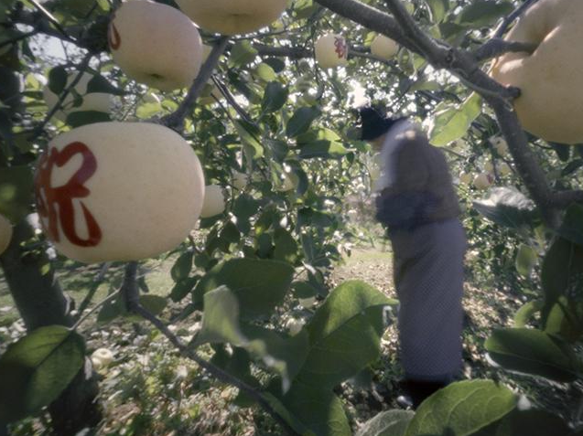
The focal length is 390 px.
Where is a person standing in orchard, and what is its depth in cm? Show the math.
Location: (419, 252)
Edges: (403, 118), (438, 387)
Size in the image = √((438 - 403)² + (387 - 118)²) = 271 px
Physical size ≈ 140.8 cm
Distance from the camera = focal length × physical size / size in the image = 390 × 140.8 / 271 = 202.6 cm
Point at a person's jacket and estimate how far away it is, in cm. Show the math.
Location: (417, 186)
Edges: (410, 228), (425, 136)
Size in the image = √((425 - 410)² + (228 - 136)²) = 93 px
Physical size ≈ 48.5 cm
Distance from the camera = focal length × physical size / size in the image = 390 × 48.5 / 93 = 203.4 cm
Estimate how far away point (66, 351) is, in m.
0.65
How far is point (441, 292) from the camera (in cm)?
199.3
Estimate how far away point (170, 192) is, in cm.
68.5
